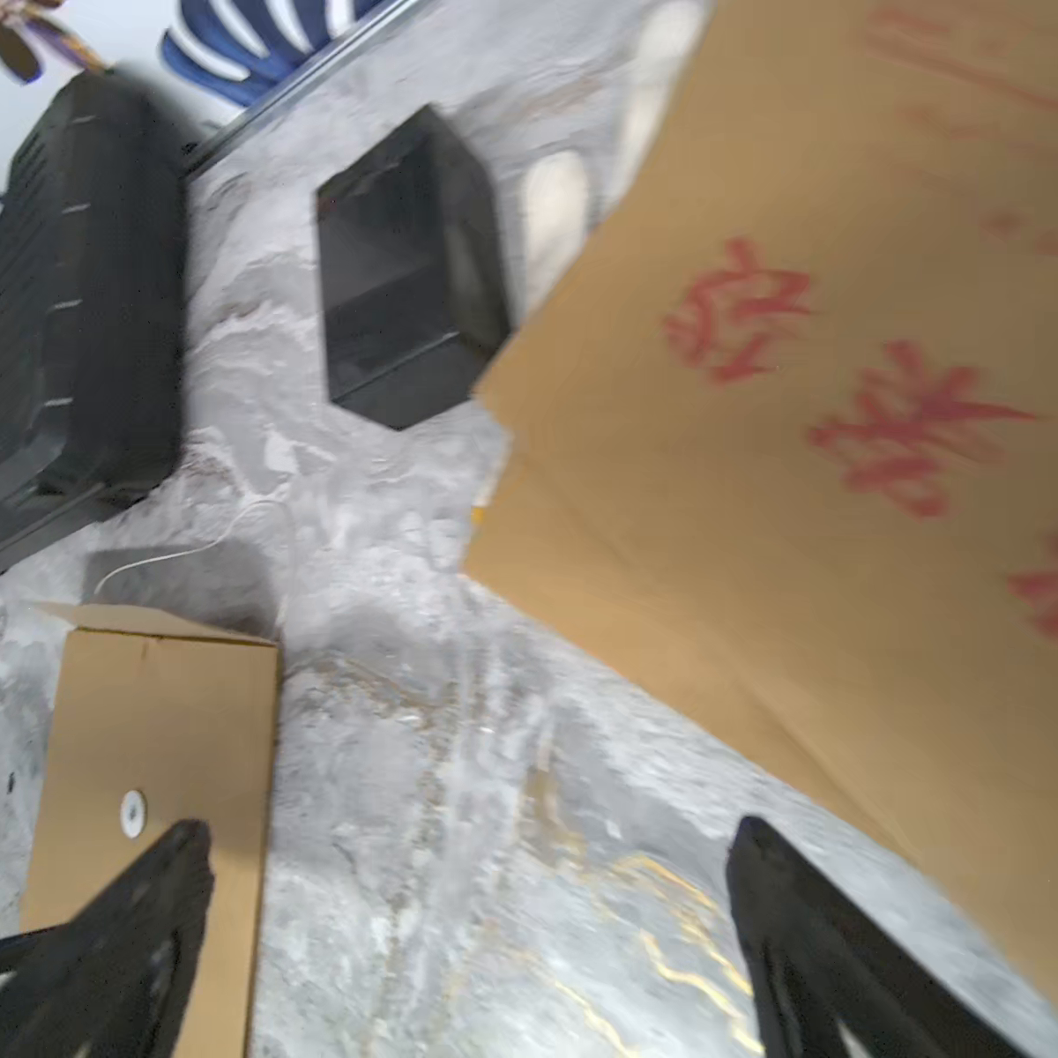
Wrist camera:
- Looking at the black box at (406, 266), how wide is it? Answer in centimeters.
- ~8.0 centimeters.
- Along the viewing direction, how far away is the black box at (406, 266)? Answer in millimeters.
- ~233 millimeters.
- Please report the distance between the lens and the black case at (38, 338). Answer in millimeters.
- ~362 millimeters.
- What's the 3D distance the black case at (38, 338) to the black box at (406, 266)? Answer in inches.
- ~10.7 inches.
